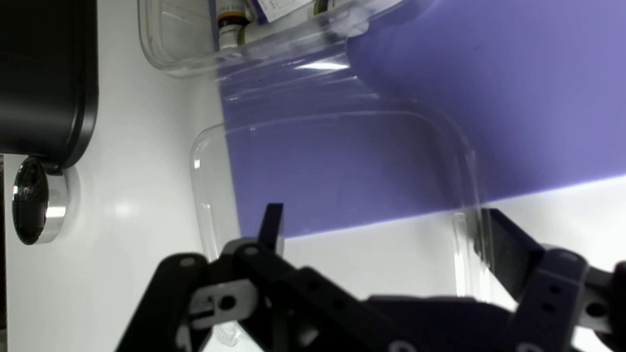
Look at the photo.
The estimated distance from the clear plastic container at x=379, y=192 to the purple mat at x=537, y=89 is 87 mm.
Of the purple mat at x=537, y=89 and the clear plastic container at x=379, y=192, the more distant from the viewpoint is the clear plastic container.
